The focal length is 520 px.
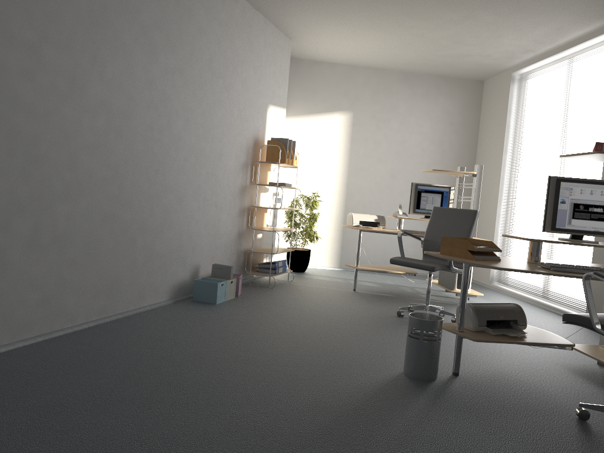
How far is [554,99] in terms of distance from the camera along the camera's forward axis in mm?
6177

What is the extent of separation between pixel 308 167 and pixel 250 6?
2.62 metres

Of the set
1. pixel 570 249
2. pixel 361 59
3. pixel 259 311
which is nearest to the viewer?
pixel 259 311

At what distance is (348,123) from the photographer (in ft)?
25.0

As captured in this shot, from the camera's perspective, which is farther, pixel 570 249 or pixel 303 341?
pixel 570 249

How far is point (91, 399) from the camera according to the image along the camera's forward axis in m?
2.46

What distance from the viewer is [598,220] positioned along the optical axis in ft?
11.3

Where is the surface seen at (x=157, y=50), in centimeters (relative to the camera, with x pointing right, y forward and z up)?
(-113, 411, 138)

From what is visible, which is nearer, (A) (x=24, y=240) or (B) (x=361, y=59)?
(A) (x=24, y=240)

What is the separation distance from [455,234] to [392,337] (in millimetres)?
1364

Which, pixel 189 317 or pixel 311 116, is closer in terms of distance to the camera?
pixel 189 317

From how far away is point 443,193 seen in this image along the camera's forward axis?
6.19 m

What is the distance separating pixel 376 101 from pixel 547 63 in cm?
229

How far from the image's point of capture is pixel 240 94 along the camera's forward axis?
5.50 m

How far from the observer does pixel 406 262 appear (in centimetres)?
471

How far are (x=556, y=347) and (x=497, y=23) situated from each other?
366 cm

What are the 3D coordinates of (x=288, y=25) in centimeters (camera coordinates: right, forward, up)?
(-16, 605, 233)

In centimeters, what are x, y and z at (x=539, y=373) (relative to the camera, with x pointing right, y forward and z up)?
(157, 346, -97)

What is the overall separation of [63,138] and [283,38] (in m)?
3.78

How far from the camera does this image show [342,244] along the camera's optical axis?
7.74 metres

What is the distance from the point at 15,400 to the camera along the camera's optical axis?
93.4 inches

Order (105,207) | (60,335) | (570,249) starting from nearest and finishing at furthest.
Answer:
(60,335) → (105,207) → (570,249)

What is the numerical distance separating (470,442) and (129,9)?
138 inches
